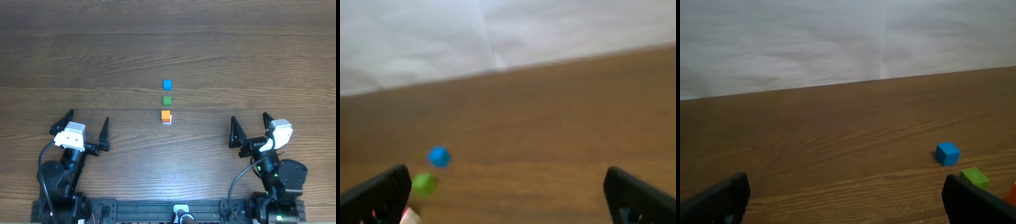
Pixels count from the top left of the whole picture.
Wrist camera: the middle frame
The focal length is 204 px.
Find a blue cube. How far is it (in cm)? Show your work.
Position in the image: (438, 156)
Endpoints: (429, 156), (450, 156)
Size in pixels = 450 - 429 = 21 px
Actual size ≈ 3.9 cm
Depth = focal length * actual size / size in pixels = 204 * 3.9 / 21 = 37.9 cm
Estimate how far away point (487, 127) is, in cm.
45.0
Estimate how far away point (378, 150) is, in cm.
48.6
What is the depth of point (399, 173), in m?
0.091
